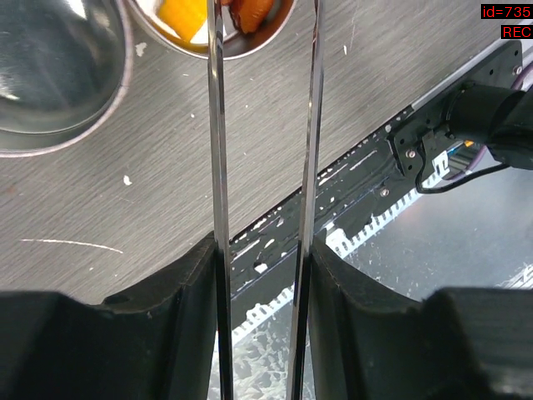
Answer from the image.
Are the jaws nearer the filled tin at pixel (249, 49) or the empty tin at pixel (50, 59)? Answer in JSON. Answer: {"estimate": "filled tin"}
